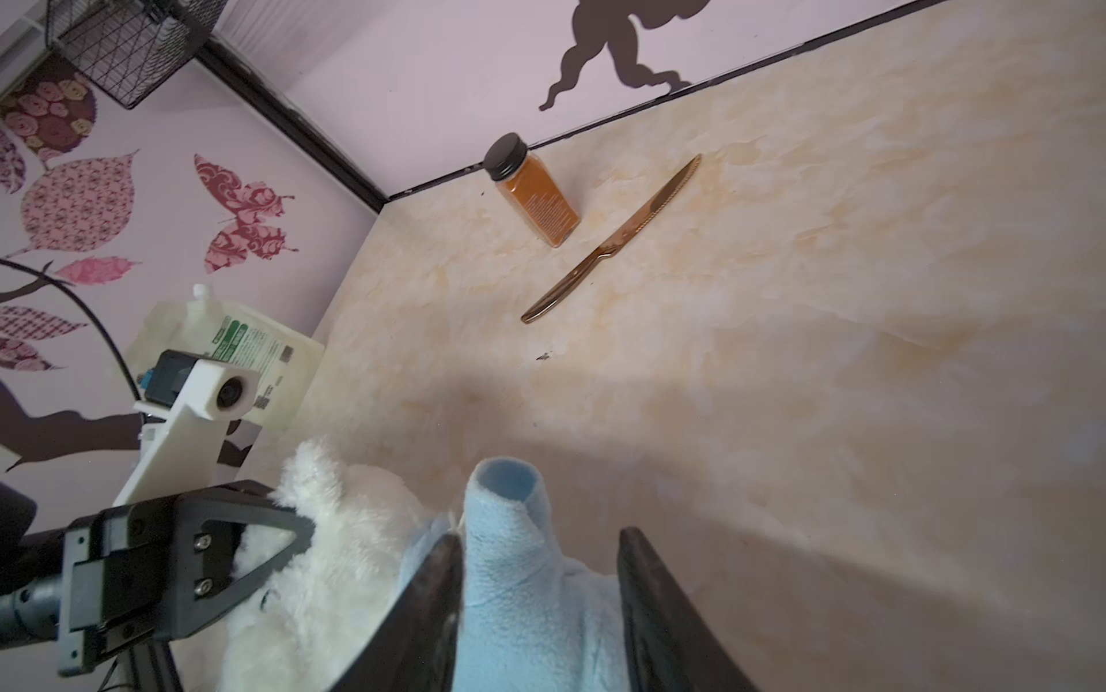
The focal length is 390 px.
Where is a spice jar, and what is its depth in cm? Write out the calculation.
Location: (516, 169)
Opposite edges: (493, 144), (568, 233)
Apparent span = sqrt((568 - 493)**2 + (233 - 144)**2) = 116 px
True span ~ 10.9 cm
Depth = focal length * true span / apparent span = 390 * 10.9 / 116 = 36.6 cm
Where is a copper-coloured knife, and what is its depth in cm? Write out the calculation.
Location: (662, 198)
Opposite edges: (526, 323), (697, 166)
Apparent span = sqrt((697 - 526)**2 + (323 - 166)**2) = 232 px
True span ~ 20.7 cm
Depth = focal length * true span / apparent span = 390 * 20.7 / 232 = 34.8 cm
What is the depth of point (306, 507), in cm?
22.1
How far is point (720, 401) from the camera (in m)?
0.250
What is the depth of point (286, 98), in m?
0.690
